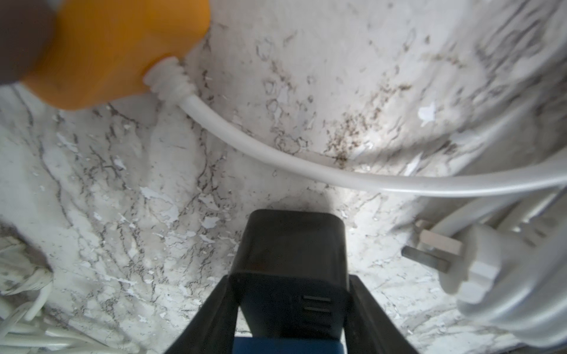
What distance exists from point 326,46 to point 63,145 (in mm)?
135

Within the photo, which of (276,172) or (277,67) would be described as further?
(276,172)

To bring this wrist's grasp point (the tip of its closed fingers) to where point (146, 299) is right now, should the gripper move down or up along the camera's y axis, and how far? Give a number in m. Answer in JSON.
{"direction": "down", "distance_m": 0.052}

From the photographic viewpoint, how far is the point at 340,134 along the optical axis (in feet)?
0.281

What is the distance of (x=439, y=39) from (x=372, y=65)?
0.071ft

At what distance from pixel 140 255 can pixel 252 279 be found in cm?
11.1

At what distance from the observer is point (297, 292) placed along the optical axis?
0.262 ft

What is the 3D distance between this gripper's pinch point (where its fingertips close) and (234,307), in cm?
2.5

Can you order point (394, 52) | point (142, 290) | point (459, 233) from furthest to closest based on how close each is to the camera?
point (142, 290)
point (459, 233)
point (394, 52)

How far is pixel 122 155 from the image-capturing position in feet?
0.331

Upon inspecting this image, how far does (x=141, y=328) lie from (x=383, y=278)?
24.4cm

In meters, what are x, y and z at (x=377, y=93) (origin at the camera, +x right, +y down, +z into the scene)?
(0.036, -0.029, 0.077)

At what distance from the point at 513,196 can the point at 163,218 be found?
0.171m

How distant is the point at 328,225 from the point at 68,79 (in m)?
0.100

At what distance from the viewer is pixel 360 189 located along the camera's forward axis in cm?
8.3

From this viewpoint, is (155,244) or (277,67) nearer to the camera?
(277,67)

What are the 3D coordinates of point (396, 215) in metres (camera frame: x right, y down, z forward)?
(0.060, 0.020, 0.106)

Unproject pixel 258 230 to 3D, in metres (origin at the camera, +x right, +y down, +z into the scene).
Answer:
(-0.012, 0.025, 0.096)

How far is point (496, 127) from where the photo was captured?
79mm

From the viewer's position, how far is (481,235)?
8.4 cm

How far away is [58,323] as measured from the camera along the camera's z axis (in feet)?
0.718

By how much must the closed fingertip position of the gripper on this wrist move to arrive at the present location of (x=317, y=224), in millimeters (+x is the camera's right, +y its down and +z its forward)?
(15, -28, 2)

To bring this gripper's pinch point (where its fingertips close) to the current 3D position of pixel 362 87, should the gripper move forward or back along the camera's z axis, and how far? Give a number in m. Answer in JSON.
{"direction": "back", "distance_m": 0.019}

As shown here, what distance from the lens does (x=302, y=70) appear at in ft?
0.245

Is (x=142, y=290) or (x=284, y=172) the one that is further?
(x=142, y=290)

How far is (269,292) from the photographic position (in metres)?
0.083

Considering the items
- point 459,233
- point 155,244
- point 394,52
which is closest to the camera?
point 394,52
